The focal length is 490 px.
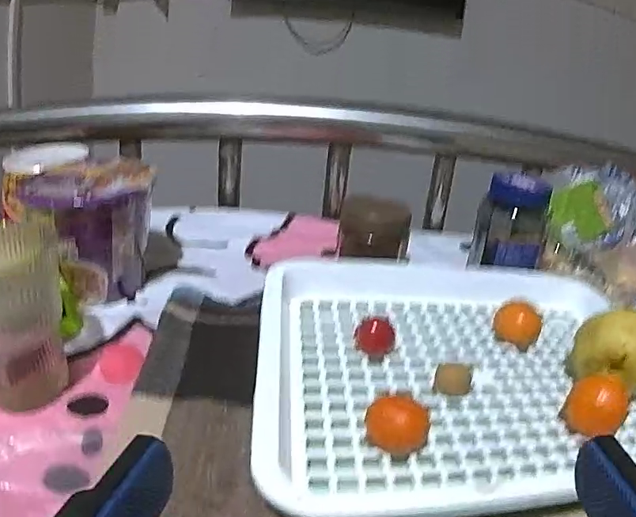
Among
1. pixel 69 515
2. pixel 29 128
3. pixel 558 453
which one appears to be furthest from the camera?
pixel 29 128

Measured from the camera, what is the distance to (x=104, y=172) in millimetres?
410

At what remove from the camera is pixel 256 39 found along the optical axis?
151.3cm

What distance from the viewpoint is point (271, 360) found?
11.74 inches

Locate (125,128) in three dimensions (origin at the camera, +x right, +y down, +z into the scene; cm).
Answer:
(-25.3, -17.1, 58.5)

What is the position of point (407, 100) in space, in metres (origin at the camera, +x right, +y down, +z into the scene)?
(0.300, -0.549, 1.604)

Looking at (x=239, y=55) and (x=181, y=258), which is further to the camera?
(x=239, y=55)

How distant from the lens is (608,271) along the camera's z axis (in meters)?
0.472

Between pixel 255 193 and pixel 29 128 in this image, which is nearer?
pixel 29 128

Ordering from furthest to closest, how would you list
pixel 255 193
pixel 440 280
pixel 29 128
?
pixel 255 193
pixel 29 128
pixel 440 280

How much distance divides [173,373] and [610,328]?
307 mm

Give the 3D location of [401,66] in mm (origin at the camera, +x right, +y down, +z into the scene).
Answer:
(270, -661, 1555)

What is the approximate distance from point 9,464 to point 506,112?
1.754m

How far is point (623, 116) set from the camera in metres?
1.600

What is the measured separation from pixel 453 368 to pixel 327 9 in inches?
58.08

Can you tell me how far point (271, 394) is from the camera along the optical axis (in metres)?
0.270

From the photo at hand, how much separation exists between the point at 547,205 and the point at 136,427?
0.406 metres

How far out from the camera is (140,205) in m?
0.390

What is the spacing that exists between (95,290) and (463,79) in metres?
1.513

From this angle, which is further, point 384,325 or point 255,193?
point 255,193

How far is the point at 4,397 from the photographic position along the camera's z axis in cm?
26.8

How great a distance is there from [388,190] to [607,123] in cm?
92.6

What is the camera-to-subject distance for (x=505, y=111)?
1.614 meters
